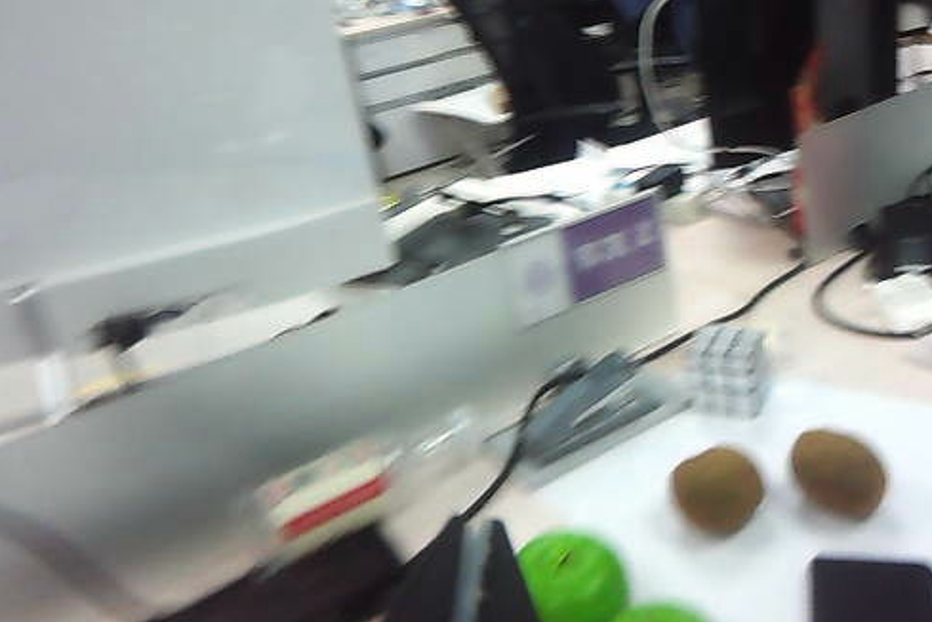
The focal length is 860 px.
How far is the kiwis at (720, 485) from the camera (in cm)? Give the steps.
Physical size ≈ 6.2 cm
Edges: (686, 520), (748, 458)
Size in pixels = √((748 - 686)² + (520 - 458)²) = 88 px
Distance = focal length · physical size / size in pixels = 860 · 6.2 / 88 = 60.6 cm
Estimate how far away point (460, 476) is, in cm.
74.0
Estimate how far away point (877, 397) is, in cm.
75.2
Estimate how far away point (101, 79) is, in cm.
71.9
